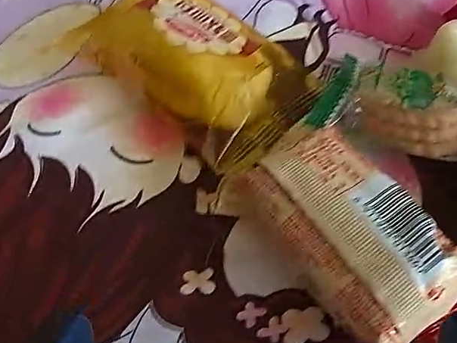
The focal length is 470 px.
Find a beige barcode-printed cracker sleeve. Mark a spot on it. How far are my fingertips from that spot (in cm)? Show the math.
Where the fingertips would meet: pixel (261, 310), depth: about 13.1 cm
Beige barcode-printed cracker sleeve: pixel (363, 244), depth: about 14.4 cm
Forward = object depth - fingertip depth = 14.4 - 13.1 = 1.3 cm
Right of the fingertips: about 3.2 cm
Down from the fingertips: about -1.7 cm
Total distance = sqrt(forward^2 + right^2 + down^2) = sqrt(1.3^2 + 3.2^2 + (-1.7)^2) = 3.8 cm
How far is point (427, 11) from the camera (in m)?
0.247
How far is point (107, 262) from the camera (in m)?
0.178
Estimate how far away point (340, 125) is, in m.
0.181
